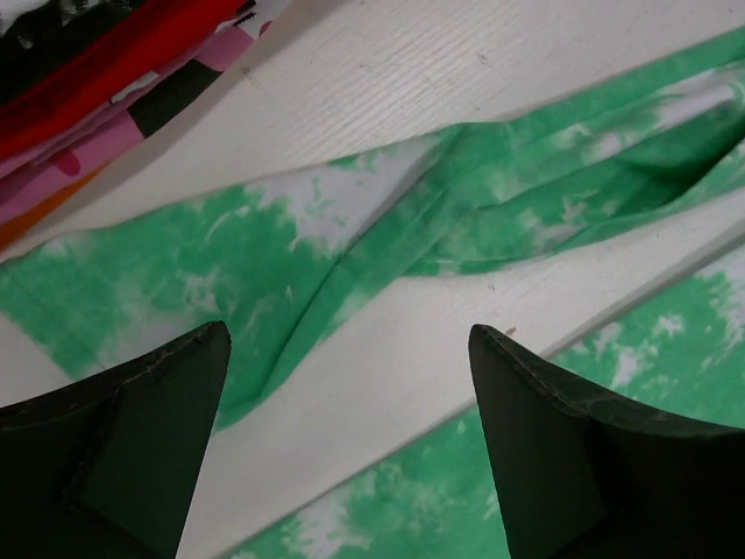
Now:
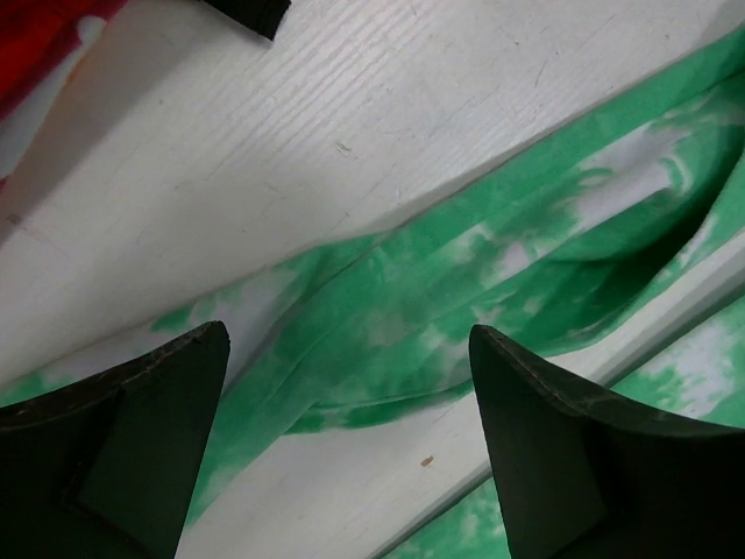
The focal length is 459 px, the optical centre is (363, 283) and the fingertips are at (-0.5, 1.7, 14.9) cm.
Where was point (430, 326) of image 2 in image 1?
[529, 208]
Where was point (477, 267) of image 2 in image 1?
[578, 150]
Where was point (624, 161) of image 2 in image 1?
[695, 89]
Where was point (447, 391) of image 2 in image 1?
[543, 253]
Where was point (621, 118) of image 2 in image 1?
[692, 62]
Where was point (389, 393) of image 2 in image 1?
[493, 254]
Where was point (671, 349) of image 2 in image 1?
[722, 259]
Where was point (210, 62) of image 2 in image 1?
out of view
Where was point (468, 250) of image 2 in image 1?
[570, 141]
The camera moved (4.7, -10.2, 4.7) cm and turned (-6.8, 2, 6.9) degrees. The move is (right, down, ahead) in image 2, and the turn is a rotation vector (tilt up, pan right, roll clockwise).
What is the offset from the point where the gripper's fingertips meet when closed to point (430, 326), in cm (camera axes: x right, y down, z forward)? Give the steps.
Same point in image 1: (529, 208)
Lens distortion: small
Without the rotation = (529, 208) rotated by (6.8, -2, -6.9) degrees = (502, 133)
Disparity in y = 133 − 326 = -193 px
Pixels from centre = 133 − 283 = -150 px
Depth = (focal length × move down − pixels from centre × move ahead) / disparity = (459 × (-10.2) − (-150) × 4.7) / (-193) = (-4681.8 − (-705)) / (-193) = -3976.8 / (-193) = 20.6 cm
Right of the camera = (x − centre x) × depth / focal length = (430 − 363) × 20.6 / 459 = 3.0 cm
Down from the camera = (y − centre y) × depth / focal length = (326 − 283) × 20.6 / 459 = 1.9 cm
From the fingertips = (right, down, depth) − fingertips = (3.0, 1.9, 20.6) − (-0.5, 1.7, 14.9) = (3.5, 0.2, 5.7) cm
Would closing now pinch that exact spot? no
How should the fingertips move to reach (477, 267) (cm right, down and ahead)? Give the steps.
Same point in image 1: (578, 150)
Lens distortion: small
Without the rotation = (578, 150) rotated by (6.8, -2, -6.9) degrees = (547, 66)
Disparity in y = 66 − 267 = -201 px
Pixels from centre = 66 − 283 = -217 px
Depth = (focal length × move down − pixels from centre × move ahead) / disparity = (459 × (-10.2) − (-217) × 4.7) / (-201) = (-4681.8 − (-1019.9)) / (-201) = -3661.9 / (-201) = 18.2 cm
Right of the camera = (x − centre x) × depth / focal length = (477 − 363) × 18.2 / 459 = 4.5 cm
Down from the camera = (y − centre y) × depth / focal length = (267 − 283) × 18.2 / 459 = -0.6 cm
From the fingertips = (right, down, depth) − fingertips = (4.5, -0.6, 18.2) − (-0.5, 1.7, 14.9) = (5.0, -2.3, 3.3) cm
Would closing now pinch that exact spot? no
